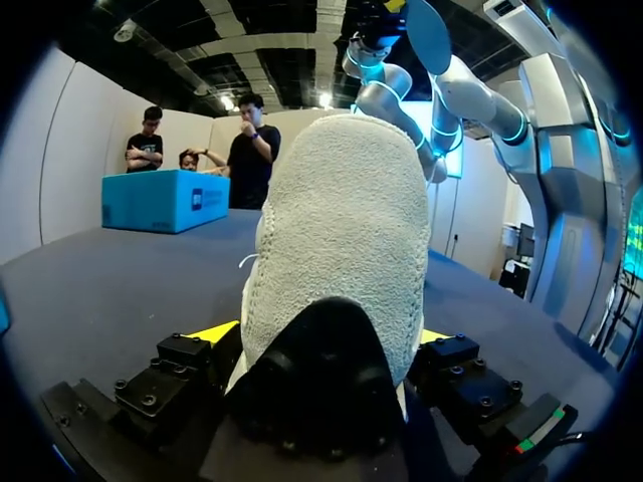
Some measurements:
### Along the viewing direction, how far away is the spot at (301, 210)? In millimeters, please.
approx. 75 millimeters

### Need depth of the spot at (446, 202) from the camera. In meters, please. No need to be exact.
approx. 2.12 meters

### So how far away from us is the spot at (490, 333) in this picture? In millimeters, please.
approx. 147 millimeters

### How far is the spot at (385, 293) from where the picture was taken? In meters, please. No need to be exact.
approx. 0.07 meters

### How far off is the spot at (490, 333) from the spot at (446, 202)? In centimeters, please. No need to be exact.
approx. 243 centimeters

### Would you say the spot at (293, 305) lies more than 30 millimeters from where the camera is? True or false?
true

